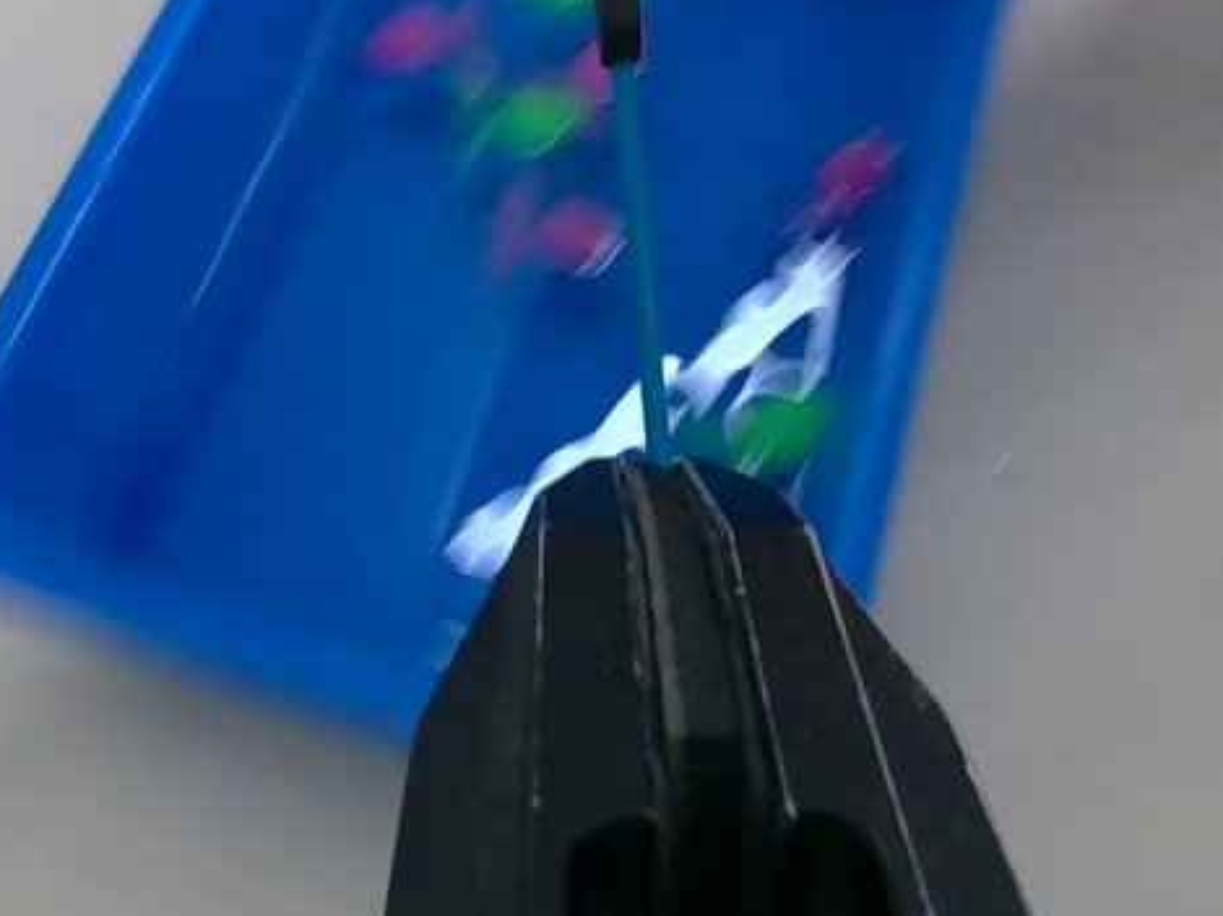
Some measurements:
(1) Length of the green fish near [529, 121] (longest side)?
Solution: 0.037 meters
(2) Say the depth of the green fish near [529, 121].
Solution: 0.293 meters
